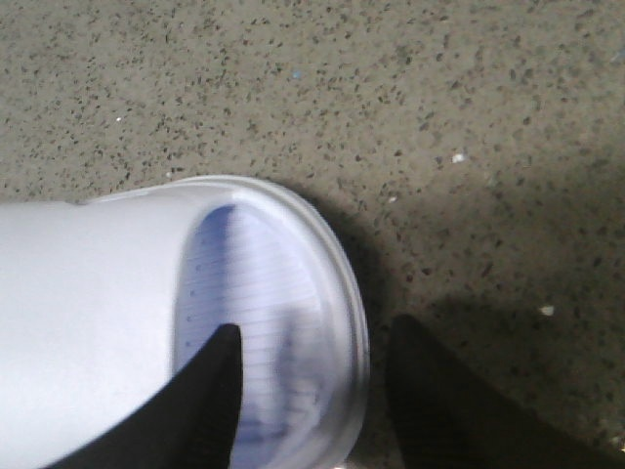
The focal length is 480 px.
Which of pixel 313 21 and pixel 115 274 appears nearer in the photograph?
pixel 115 274

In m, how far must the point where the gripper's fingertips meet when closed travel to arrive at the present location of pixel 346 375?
0.011

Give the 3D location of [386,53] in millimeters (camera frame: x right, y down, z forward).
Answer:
(25, -62, 173)

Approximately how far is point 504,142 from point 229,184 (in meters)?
0.088

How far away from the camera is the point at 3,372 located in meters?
0.134

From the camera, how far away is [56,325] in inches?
5.27

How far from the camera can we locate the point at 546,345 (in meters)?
0.130

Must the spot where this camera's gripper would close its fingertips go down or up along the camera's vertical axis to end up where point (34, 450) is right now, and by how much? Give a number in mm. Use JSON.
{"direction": "down", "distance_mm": 30}

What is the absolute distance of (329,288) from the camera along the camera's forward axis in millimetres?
130

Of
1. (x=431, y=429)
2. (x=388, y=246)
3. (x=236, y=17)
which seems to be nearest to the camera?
(x=431, y=429)

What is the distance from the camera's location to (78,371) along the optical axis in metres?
0.129

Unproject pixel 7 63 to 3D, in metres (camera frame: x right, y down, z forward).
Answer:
(-0.170, -0.088, 0.265)

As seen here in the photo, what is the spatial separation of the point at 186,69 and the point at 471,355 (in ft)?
0.535

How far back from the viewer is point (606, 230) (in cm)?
13.2

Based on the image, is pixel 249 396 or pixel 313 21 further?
pixel 313 21

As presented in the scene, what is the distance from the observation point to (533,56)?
0.152 meters

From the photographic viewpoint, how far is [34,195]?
227 millimetres

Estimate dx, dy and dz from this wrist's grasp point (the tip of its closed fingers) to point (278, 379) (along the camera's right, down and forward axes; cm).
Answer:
(-1.1, 1.2, 1.8)

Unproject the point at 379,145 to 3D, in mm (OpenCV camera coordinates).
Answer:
(22, -27, 165)

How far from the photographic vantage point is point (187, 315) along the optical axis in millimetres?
140

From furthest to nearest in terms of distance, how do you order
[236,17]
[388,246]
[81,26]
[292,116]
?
[81,26]
[236,17]
[292,116]
[388,246]

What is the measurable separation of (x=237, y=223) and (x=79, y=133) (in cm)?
12.1

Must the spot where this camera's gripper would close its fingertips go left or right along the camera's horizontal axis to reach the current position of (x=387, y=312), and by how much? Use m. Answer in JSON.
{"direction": "right", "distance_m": 0.021}

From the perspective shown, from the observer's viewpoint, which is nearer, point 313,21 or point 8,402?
point 8,402

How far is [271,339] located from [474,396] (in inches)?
2.88

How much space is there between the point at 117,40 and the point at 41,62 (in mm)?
52
